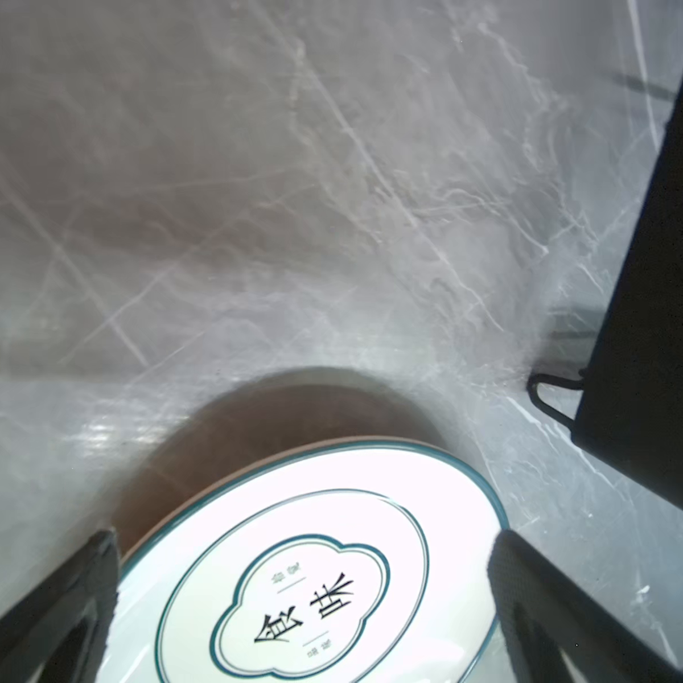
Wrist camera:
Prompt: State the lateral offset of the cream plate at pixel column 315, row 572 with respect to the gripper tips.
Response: Right: 0.3 centimetres.

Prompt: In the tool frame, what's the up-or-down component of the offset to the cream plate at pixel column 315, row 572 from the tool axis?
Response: Down: 8.1 centimetres.

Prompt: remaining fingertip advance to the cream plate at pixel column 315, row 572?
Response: 4.8 centimetres.

